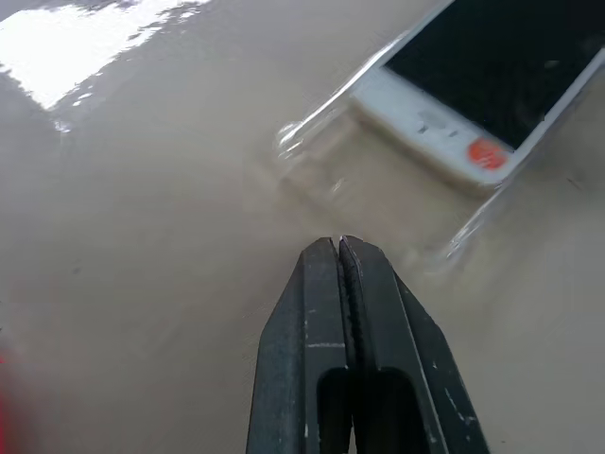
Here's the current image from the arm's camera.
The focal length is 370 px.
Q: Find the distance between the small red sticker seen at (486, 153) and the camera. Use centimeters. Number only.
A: 10.6
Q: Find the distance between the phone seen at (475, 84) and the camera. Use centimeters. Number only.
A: 11.5
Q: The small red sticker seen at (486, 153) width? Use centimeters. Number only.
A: 1.0
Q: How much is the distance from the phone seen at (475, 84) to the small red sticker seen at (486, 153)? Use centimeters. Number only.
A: 2.5
